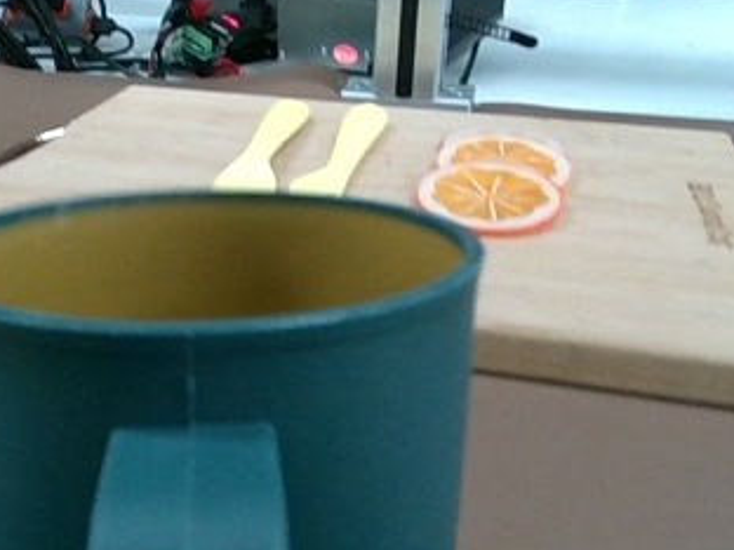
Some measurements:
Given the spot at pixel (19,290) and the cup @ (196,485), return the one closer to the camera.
the cup @ (196,485)

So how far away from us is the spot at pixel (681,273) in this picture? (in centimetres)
I'd say 33.1 centimetres.

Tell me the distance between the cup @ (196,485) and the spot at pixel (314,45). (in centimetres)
The distance is about 62.1 centimetres.

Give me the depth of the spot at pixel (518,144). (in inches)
16.8 inches.

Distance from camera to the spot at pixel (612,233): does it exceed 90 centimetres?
No.

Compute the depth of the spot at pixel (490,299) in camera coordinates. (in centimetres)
Roughly 30.6 centimetres from the viewpoint.

